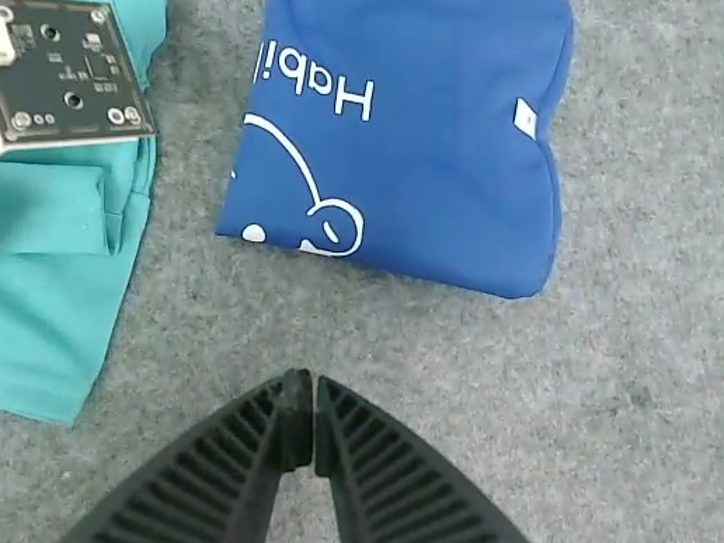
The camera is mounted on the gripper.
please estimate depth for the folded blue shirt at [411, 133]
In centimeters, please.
Maybe 29.6 centimeters.

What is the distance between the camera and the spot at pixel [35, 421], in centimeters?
The depth is 25.1 centimeters.

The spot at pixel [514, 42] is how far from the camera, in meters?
About 0.315 meters from the camera.

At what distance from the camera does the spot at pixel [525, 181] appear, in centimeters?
About 30.1 centimeters.

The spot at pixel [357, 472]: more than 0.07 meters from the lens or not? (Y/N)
Y

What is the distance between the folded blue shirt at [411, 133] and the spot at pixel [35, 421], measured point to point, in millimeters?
Around 202 millimeters.

